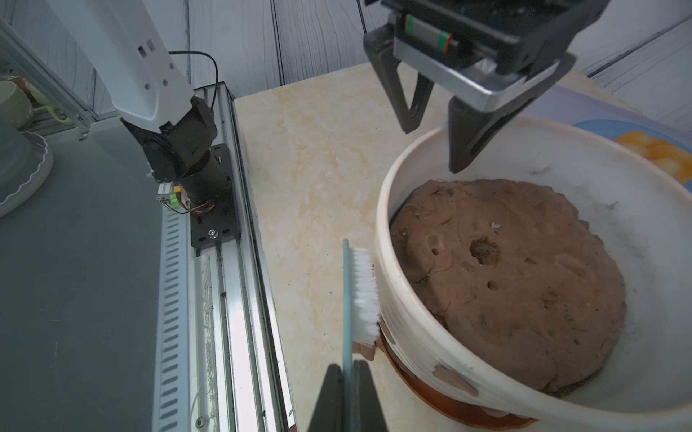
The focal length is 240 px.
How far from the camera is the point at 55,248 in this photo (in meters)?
0.381

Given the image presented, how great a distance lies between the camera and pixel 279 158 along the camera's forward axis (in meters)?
0.440

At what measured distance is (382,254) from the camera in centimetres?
14.5

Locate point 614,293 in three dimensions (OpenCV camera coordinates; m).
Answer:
(0.196, 0.045, 0.174)

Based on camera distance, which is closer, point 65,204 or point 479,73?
point 479,73

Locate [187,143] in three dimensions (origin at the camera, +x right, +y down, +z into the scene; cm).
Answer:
(-19.5, -9.8, 30.5)

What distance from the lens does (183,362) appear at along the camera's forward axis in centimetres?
28.9

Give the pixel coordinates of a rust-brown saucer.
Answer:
(430, 392)

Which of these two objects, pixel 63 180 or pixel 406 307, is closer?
pixel 406 307

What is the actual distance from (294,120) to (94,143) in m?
0.416

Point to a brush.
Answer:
(361, 295)

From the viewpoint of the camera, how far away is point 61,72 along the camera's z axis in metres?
0.496

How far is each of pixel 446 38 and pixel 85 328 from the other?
1.587ft

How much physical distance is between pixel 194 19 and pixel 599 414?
0.831 metres

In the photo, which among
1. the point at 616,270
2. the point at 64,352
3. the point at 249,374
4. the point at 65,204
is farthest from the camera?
the point at 65,204

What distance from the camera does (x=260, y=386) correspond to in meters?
0.274

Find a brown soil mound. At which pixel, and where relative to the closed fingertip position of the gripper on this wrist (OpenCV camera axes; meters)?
(505,280), offset (0.123, -0.012, 0.089)

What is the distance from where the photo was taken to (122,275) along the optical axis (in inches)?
13.79

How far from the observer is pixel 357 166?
1.351 feet
